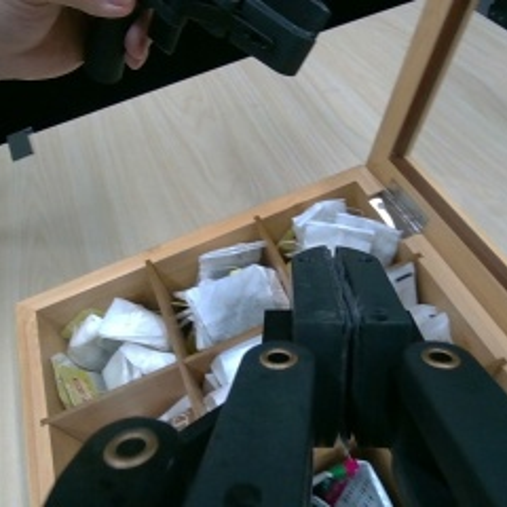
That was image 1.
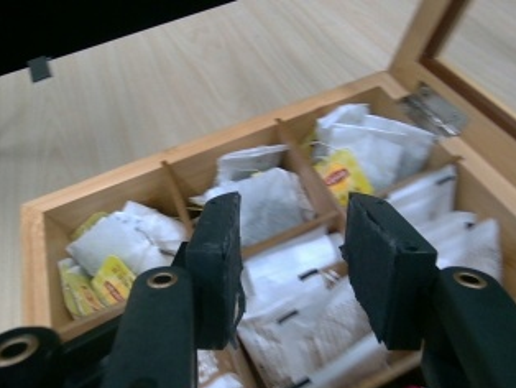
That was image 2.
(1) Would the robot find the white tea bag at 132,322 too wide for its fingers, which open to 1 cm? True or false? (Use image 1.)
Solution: true
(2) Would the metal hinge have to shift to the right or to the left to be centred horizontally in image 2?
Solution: left
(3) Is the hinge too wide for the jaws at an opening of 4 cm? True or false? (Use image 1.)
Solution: false
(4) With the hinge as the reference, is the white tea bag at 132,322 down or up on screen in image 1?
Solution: down
